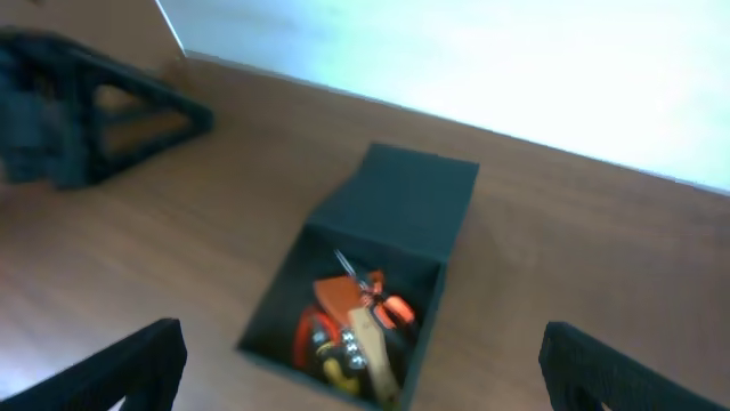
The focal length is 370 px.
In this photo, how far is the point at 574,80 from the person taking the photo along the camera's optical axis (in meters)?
0.55

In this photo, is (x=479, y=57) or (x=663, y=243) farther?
(x=479, y=57)

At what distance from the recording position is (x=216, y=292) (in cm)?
54.5

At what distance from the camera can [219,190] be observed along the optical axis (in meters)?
0.67

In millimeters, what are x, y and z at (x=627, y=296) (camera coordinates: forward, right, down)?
(476, 346, 120)

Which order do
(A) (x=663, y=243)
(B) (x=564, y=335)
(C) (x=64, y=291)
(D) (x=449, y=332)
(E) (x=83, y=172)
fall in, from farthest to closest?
(C) (x=64, y=291) > (A) (x=663, y=243) > (D) (x=449, y=332) > (E) (x=83, y=172) > (B) (x=564, y=335)

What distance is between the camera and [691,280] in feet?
1.57

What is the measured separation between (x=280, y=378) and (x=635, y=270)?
49.2cm

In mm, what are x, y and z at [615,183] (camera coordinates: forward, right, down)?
(582, 403, -33)

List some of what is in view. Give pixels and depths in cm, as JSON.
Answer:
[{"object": "container", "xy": [416, 206], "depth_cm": 56.6}, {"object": "hand tools", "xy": [355, 314], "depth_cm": 47.0}]

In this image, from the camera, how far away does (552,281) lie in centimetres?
49.9

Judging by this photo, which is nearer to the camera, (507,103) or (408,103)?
(507,103)

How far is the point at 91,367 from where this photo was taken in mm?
67

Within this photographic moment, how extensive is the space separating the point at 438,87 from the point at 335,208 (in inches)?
12.64

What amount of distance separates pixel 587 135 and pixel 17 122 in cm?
68.8

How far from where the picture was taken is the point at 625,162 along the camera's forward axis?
0.60 m

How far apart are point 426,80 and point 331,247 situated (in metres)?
0.36

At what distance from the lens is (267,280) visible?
54.9cm
